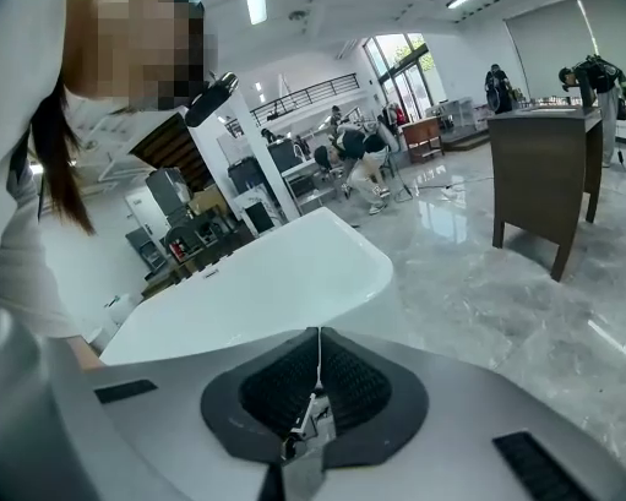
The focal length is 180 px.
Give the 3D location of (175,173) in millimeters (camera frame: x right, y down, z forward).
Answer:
(-2719, -1474, 2980)

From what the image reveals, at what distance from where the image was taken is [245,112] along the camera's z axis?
7.694ft

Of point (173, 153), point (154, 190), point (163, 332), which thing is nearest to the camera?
point (163, 332)

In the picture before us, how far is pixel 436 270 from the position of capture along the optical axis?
0.986 meters

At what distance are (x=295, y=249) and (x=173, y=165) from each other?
4.209 meters

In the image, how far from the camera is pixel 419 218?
59.59 inches

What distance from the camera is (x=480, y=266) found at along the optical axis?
2.717 feet

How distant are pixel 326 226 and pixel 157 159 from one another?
444.3cm

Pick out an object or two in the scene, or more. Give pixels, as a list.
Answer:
- dark table [542,174]

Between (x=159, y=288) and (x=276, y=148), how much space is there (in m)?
3.480

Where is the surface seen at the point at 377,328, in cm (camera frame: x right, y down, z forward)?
(14.4, 17.8, 38.5)

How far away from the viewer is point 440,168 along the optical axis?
7.690ft

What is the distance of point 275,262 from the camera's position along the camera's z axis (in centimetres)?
92.3

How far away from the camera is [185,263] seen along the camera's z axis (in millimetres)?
2879

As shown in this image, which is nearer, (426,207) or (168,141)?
(426,207)

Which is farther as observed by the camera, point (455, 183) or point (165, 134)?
point (165, 134)

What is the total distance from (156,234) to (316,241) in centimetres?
512.7

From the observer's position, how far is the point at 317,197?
114.64 inches
